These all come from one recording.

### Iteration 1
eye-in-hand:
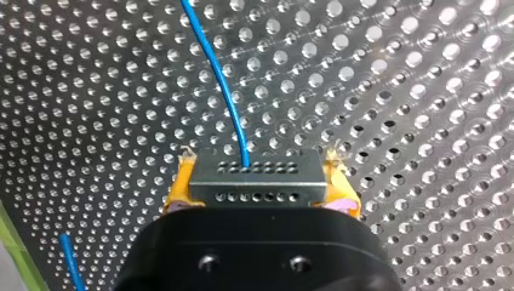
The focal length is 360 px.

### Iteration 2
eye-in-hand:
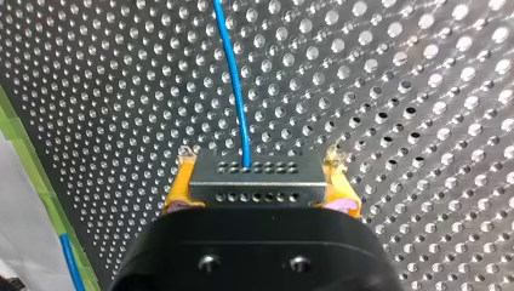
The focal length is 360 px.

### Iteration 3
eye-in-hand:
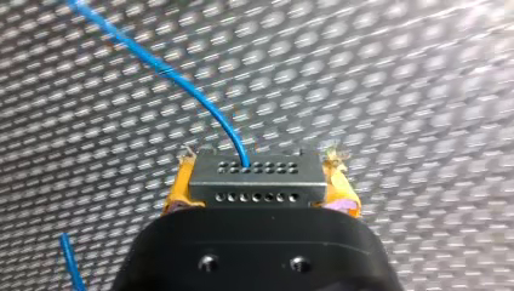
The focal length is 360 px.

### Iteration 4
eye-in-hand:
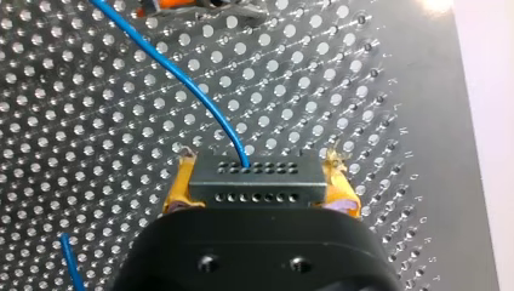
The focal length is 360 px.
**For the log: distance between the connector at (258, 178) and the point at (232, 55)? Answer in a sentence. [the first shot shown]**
The 3D distance between the connector at (258, 178) and the point at (232, 55) comes to 0.163 m.

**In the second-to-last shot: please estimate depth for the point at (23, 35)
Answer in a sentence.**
Measured from the camera, the point at (23, 35) is 0.313 m away.

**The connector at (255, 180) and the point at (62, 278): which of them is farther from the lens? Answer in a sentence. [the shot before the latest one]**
As for the connector at (255, 180) and the point at (62, 278), the farther away is the point at (62, 278).

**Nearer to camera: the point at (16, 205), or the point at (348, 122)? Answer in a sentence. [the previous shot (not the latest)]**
Between the point at (16, 205) and the point at (348, 122), the one closer to the camera is the point at (348, 122).

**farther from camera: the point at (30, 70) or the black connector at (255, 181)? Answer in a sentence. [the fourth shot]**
Of the pair the point at (30, 70) and the black connector at (255, 181), the one farther out is the point at (30, 70).

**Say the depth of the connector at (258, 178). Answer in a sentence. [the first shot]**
The distance from the camera to the connector at (258, 178) is 0.112 m.

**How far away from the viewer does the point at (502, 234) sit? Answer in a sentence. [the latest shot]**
From the lens, the point at (502, 234) is about 0.308 m away.

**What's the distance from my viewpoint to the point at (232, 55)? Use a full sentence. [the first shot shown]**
The camera's distance to the point at (232, 55) comes out to 0.255 m.

